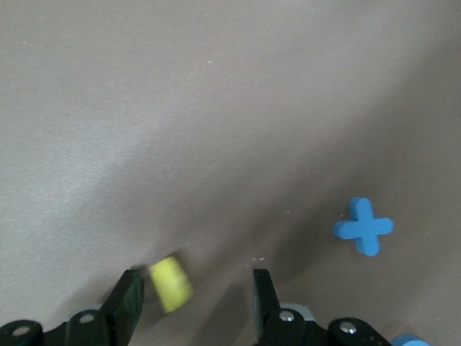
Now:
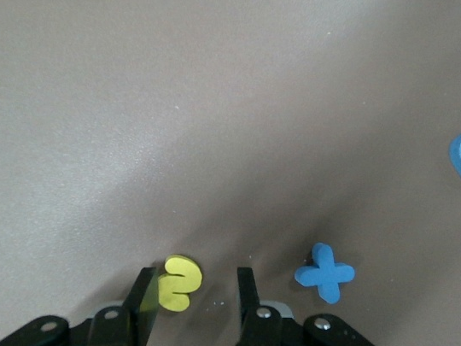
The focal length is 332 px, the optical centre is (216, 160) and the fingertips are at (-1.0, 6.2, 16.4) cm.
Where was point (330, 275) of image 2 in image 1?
[369, 227]
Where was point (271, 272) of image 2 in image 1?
[303, 235]
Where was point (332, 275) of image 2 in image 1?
[371, 227]
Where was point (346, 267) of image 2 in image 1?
[384, 220]
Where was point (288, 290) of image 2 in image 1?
[326, 245]
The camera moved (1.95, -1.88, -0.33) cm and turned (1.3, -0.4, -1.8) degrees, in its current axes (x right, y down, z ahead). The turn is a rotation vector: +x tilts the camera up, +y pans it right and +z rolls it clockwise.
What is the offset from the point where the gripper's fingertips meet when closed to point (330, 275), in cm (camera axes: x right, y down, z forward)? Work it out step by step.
Same point in image 1: (369, 227)
Lens distortion: small
Without the rotation = (369, 227) rotated by (-1.3, 0.4, 1.8) degrees = (370, 240)
Disparity in x = 370 − 330 = 40 px
Pixels from centre = 370 − 216 = 154 px
Depth = (focal length × move right − pixels from centre × move ahead) / disparity = (332 × 1.95 − 154 × (-0.33)) / 40 = (647.4 − (-50.82)) / 40 = 698.22 / 40 = 17.5 cm
Right of the camera = (x − centre x) × depth / focal length = (330 − 216) × 17.5 / 332 = 6.0 cm
Down from the camera = (y − centre y) × depth / focal length = (275 − 160) × 17.5 / 332 = 6.1 cm
From the fingertips = (right, down, depth) − fingertips = (6.0, 6.1, 17.5) − (-1.0, 6.2, 16.4) = (7.0, -0.1, 1.1) cm
Would the fingertips close on that exact spot? no
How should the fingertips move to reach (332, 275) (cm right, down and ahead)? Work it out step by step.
Same point in image 1: (371, 227)
Lens distortion: small
Without the rotation = (371, 227) rotated by (-1.3, 0.4, 1.8) degrees = (372, 240)
Disparity in x = 372 − 332 = 40 px
Pixels from centre = 372 − 216 = 156 px
Depth = (focal length × move right − pixels from centre × move ahead) / disparity = (332 × 1.95 − 156 × (-0.33)) / 40 = (647.4 − (-51.48)) / 40 = 698.88 / 40 = 17.5 cm
Right of the camera = (x − centre x) × depth / focal length = (332 − 216) × 17.5 / 332 = 6.1 cm
Down from the camera = (y − centre y) × depth / focal length = (275 − 160) × 17.5 / 332 = 6.1 cm
From the fingertips = (right, down, depth) − fingertips = (6.1, 6.1, 17.5) − (-1.0, 6.2, 16.4) = (7.1, -0.1, 1.1) cm
Would the fingertips close on that exact spot? no
